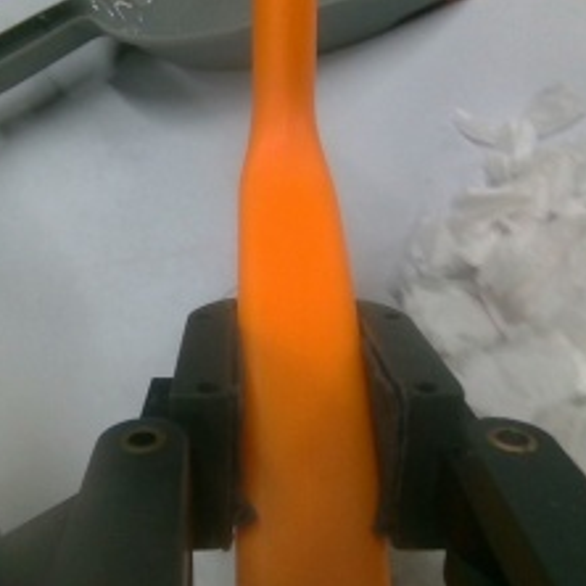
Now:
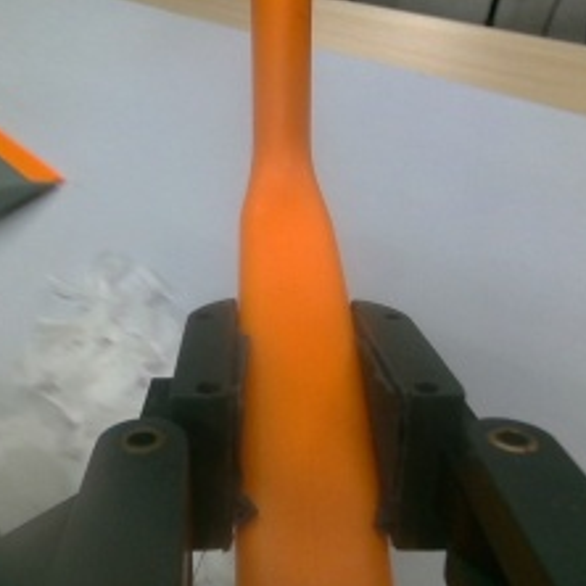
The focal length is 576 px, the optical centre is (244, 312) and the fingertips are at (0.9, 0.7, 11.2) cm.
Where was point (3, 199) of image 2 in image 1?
[397, 7]
